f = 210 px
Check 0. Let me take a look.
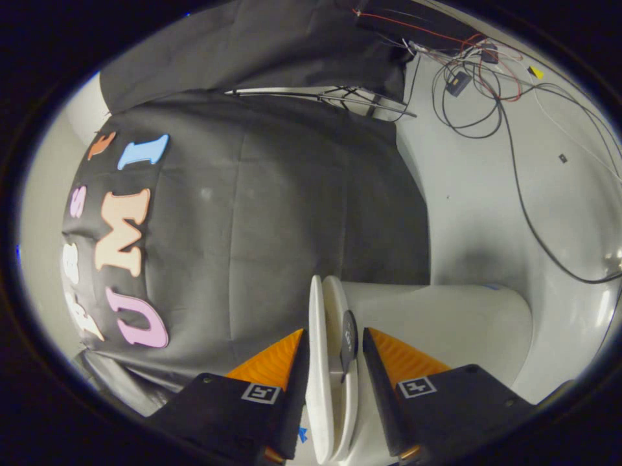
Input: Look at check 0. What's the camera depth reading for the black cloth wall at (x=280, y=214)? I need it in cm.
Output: The black cloth wall at (x=280, y=214) is at a depth of 59.0 centimeters.
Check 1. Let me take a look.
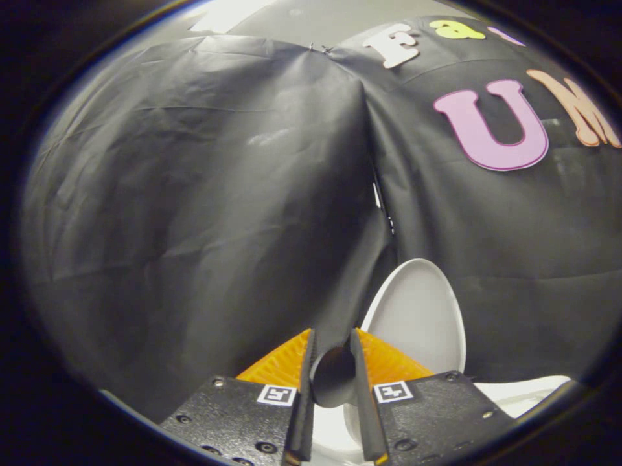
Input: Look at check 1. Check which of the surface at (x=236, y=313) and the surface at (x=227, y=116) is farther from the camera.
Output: For the surface at (x=236, y=313) versus the surface at (x=227, y=116), the deeper object is the surface at (x=227, y=116).
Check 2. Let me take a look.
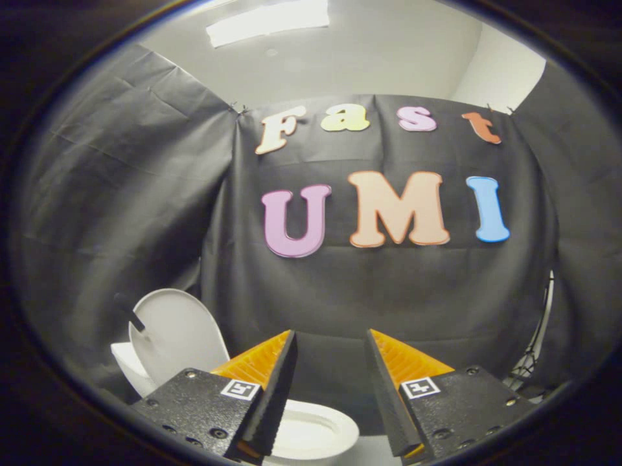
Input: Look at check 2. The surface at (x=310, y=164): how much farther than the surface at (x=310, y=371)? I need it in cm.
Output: Compared with the surface at (x=310, y=371), the surface at (x=310, y=164) is farther from the lens by 24.4 centimeters.
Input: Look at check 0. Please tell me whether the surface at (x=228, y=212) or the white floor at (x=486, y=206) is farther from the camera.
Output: Of the two, the surface at (x=228, y=212) and the white floor at (x=486, y=206), the farther is the surface at (x=228, y=212).
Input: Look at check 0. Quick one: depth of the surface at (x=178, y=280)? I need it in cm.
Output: The camera is separated from the surface at (x=178, y=280) by 60.3 centimeters.
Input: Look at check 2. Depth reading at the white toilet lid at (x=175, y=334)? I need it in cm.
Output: The depth of the white toilet lid at (x=175, y=334) is 43.1 centimeters.
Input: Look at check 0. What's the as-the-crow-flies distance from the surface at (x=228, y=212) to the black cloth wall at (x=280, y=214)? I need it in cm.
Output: The distance separating the surface at (x=228, y=212) and the black cloth wall at (x=280, y=214) is roughly 16.2 centimeters.
